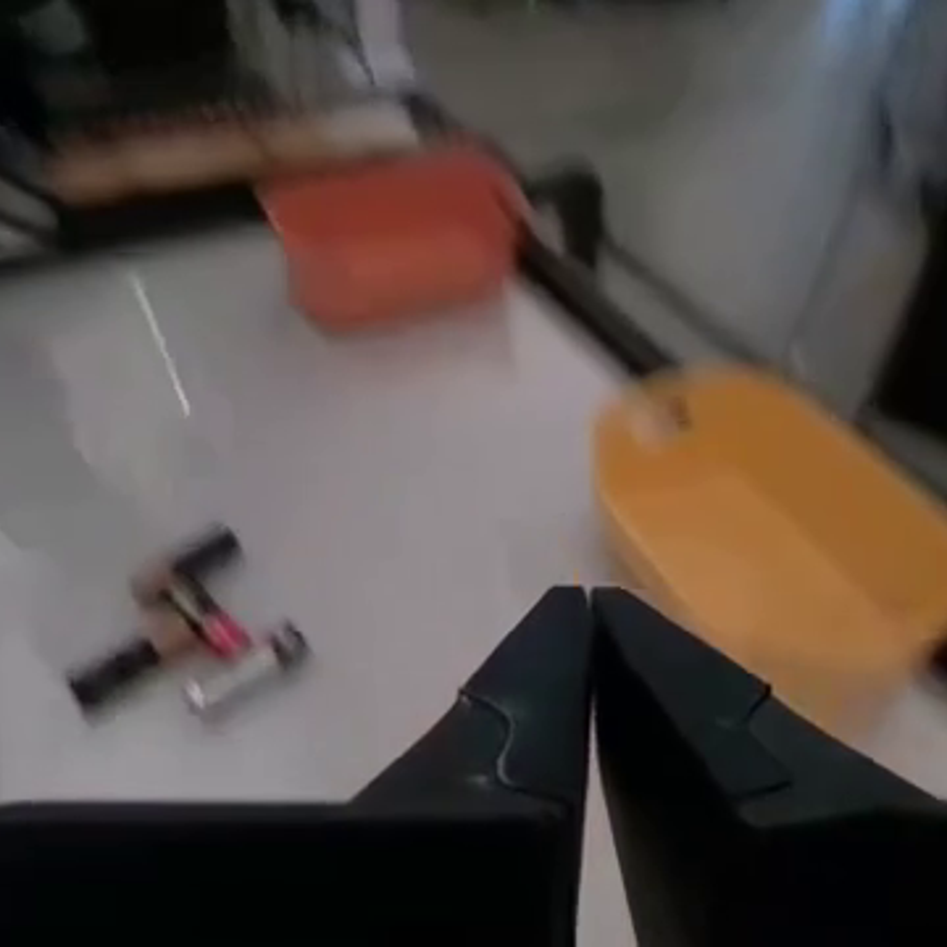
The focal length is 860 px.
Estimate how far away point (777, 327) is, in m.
2.068
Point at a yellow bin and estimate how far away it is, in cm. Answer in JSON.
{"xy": [785, 543], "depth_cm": 39.4}
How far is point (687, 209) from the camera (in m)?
2.543
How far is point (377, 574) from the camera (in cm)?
38.2
